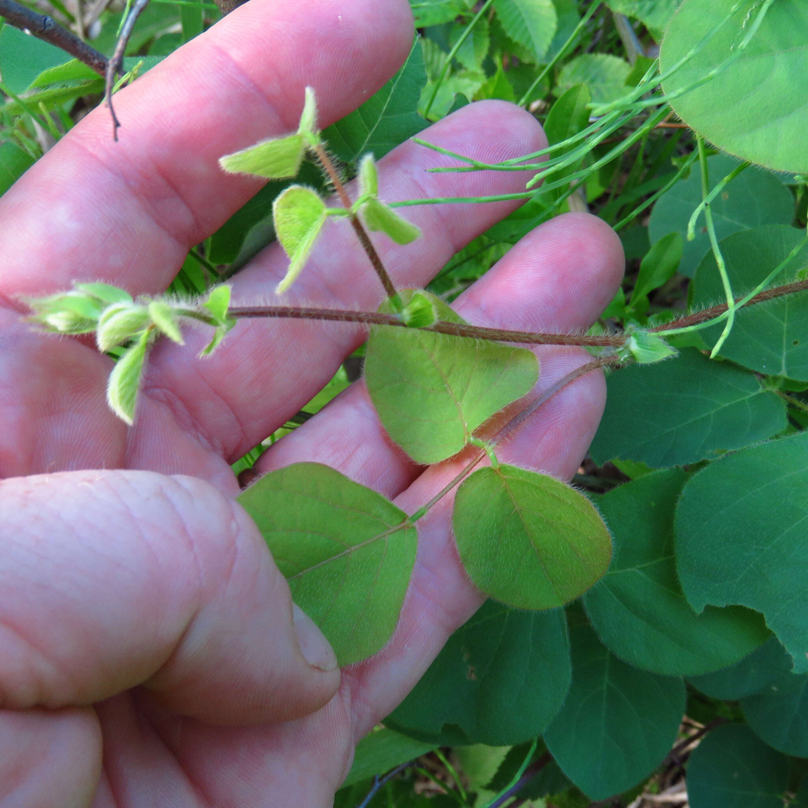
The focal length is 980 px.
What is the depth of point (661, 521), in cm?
19.8
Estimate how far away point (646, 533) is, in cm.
19.8
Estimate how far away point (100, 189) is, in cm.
19.2
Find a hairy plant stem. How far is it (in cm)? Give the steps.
Position in the image: (434, 328)
Edge pixels: (231, 309), (622, 344)
Apparent span = sqrt((622 - 231)^2 + (344 - 309)^2) = 393 px
Actual span ≈ 7.4 cm
Distance = focal length * actual span / apparent span = 980 * 7.4 / 393 = 18.5 cm
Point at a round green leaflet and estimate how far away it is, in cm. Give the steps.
Position in the image: (656, 590)
Edge pixels: (614, 490), (696, 672)
Apparent span = sqrt((696 - 614)^2 + (672 - 490)^2) = 200 px
Actual span ≈ 4.1 cm
Distance = focal length * actual span / apparent span = 980 * 4.1 / 200 = 20.1 cm
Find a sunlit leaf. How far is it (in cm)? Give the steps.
Position in the image: (337, 552)
Edge pixels: (283, 468), (389, 639)
Apparent span = sqrt((389 - 283)^2 + (639 - 468)^2) = 201 px
Actual span ≈ 3.7 cm
Distance = focal length * actual span / apparent span = 980 * 3.7 / 201 = 18.0 cm
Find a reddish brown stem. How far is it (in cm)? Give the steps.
Position in the image: (358, 227)
Edge pixels: (317, 144), (400, 309)
Apparent span = sqrt((400 - 317)^2 + (309 - 144)^2) = 185 px
Actual span ≈ 3.1 cm
Distance = focal length * actual span / apparent span = 980 * 3.1 / 185 = 16.4 cm
